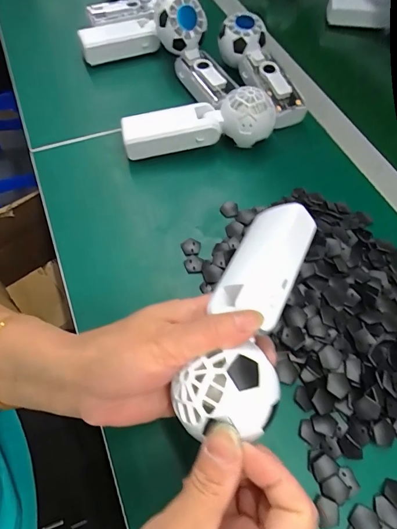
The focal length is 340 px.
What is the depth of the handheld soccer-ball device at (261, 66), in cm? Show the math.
Endpoints: (230, 16), (288, 127)
Real size ≈ 16.0 cm
Size in pixels = √((288 − 230)² + (127 − 16)²) = 125 px
Distance = focal length × real size ÷ size in pixels = 340 × 16.0 ÷ 125 = 43.5 cm
